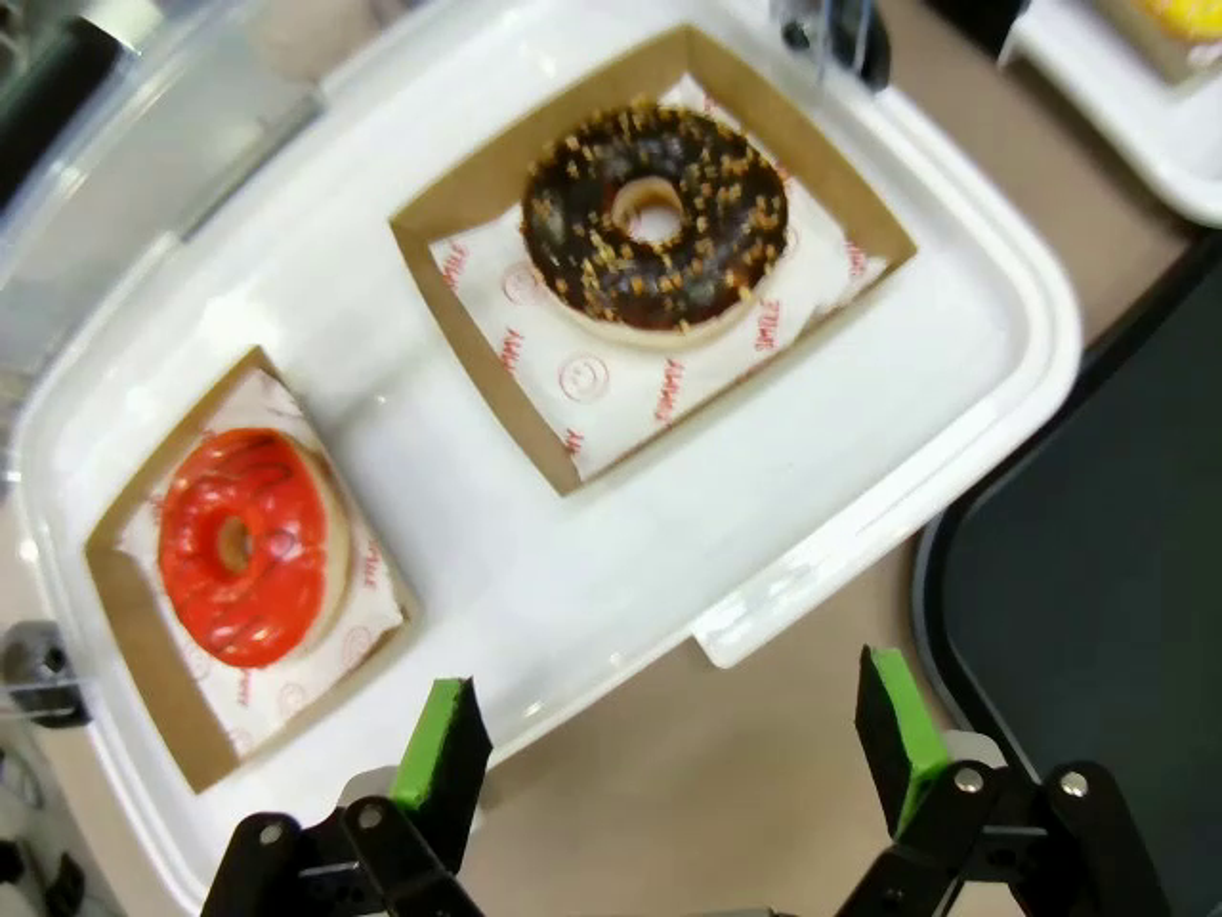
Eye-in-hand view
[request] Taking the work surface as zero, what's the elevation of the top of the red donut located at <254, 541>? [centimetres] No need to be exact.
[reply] 5 centimetres
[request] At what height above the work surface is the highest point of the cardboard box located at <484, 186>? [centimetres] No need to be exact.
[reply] 4 centimetres
